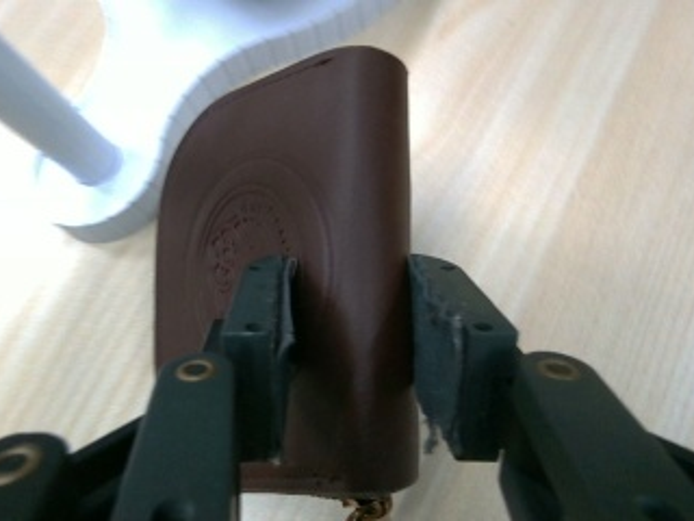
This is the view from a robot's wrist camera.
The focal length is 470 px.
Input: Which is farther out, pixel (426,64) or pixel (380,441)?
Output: Pixel (426,64)
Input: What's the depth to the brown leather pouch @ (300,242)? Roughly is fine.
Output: Roughly 4 in
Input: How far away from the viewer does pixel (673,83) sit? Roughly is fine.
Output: Roughly 7 in
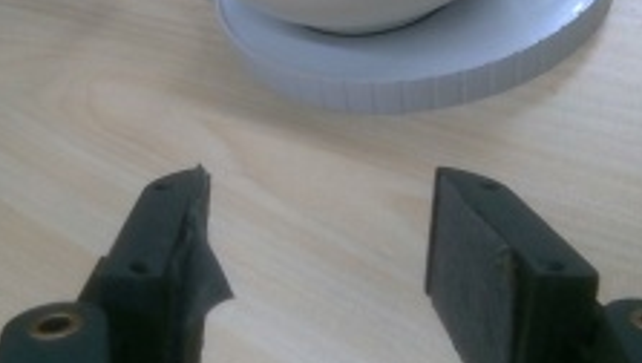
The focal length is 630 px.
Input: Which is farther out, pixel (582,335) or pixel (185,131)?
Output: Pixel (185,131)
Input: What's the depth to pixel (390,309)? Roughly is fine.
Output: Roughly 7 in
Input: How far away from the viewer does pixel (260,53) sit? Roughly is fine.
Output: Roughly 10 in
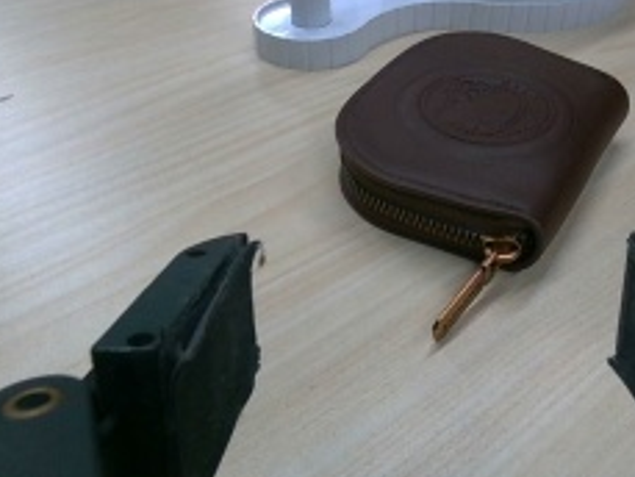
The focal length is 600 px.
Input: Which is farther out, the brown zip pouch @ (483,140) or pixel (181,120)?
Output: Pixel (181,120)
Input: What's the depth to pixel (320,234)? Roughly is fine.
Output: Roughly 8 in
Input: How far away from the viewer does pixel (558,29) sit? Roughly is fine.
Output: Roughly 12 in
